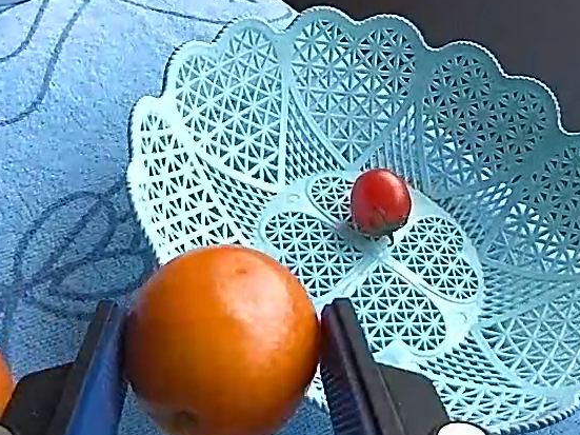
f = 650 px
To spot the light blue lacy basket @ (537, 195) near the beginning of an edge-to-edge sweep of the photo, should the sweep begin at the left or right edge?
right
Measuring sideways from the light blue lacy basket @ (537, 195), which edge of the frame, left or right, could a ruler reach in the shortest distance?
right
